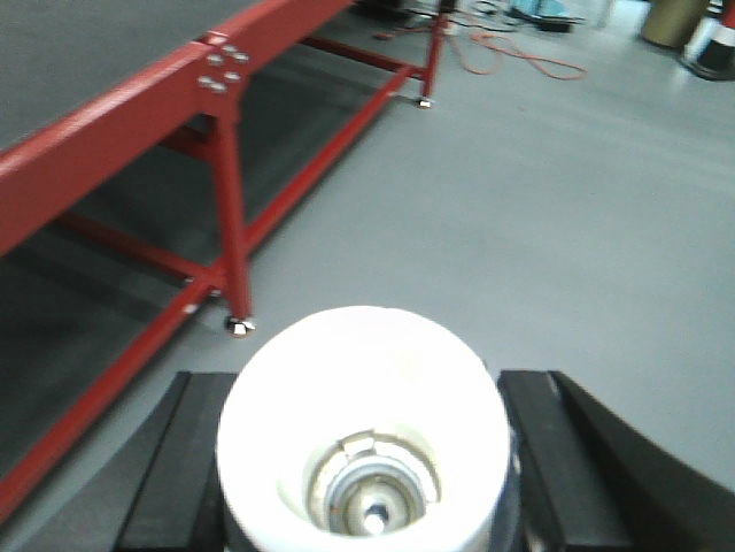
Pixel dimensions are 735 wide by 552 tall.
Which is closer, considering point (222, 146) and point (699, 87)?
point (222, 146)

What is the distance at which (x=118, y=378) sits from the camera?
1.25 metres

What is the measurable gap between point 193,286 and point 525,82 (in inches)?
71.22

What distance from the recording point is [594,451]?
101 mm

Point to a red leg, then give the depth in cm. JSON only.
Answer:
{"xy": [232, 230], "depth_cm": 123.8}

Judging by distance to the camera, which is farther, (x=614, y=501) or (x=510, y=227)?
(x=510, y=227)

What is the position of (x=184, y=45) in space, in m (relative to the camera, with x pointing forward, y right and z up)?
(0.905, -0.289, 0.334)

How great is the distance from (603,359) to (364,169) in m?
0.99

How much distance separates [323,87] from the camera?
2382 millimetres

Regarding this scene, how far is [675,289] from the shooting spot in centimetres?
175.2

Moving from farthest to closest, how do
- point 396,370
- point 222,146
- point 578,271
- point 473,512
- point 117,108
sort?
point 578,271, point 222,146, point 117,108, point 396,370, point 473,512

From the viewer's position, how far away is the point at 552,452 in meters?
0.10

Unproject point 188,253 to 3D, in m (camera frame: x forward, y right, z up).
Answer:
(1.671, -0.523, 0.010)

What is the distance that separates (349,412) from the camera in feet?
0.39

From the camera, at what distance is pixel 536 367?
1.51 meters

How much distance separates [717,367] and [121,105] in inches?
62.45

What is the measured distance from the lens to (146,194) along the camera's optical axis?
1833mm

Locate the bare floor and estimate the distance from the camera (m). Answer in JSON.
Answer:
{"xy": [551, 230], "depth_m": 1.886}

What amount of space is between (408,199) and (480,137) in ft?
1.62
